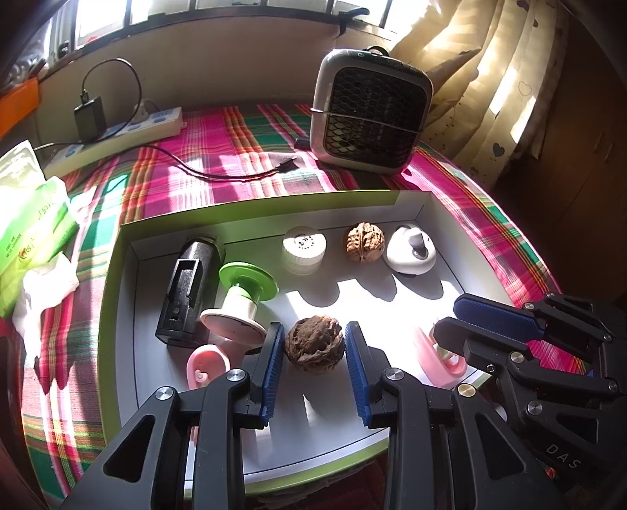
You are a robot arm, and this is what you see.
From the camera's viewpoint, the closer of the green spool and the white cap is the green spool.
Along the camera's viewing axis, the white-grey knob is sixteen centimetres out.
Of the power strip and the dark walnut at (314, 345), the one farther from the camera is the power strip.
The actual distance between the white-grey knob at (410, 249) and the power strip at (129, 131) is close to thirty-seven centimetres.
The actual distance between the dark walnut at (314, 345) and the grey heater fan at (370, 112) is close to twenty-one centimetres.
